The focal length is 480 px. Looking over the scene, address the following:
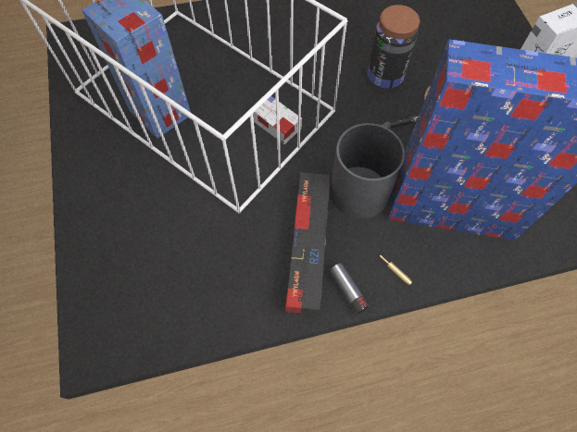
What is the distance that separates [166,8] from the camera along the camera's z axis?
90.2 centimetres

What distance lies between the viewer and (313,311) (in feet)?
2.042

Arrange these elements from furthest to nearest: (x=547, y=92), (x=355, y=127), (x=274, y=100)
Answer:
(x=274, y=100) → (x=355, y=127) → (x=547, y=92)

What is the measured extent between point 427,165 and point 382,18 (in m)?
0.284

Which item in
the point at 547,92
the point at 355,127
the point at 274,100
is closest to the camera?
the point at 547,92

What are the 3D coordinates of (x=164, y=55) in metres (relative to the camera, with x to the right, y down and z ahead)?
(-0.170, -0.221, 0.661)

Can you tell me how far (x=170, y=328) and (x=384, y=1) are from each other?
2.337ft

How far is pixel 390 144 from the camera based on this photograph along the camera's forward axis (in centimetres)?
66.2

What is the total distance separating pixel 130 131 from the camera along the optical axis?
0.772 meters

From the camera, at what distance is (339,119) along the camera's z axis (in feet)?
2.591

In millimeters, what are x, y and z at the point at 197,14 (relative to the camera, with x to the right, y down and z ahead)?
(-169, -376, 896)

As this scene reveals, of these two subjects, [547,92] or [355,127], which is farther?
[355,127]

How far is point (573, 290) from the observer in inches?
61.77

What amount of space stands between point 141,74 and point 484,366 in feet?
4.331

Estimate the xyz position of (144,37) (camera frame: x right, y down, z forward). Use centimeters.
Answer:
(-18.4, -22.8, 61.6)

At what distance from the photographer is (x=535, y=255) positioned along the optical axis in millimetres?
683

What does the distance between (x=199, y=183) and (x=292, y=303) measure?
0.243m

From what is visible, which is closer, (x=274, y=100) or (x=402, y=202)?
(x=402, y=202)

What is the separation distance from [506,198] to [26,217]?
5.303 feet

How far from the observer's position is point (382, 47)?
2.429 ft

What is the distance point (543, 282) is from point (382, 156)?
3.874 ft

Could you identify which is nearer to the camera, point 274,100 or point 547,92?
point 547,92

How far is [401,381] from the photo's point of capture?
4.742ft
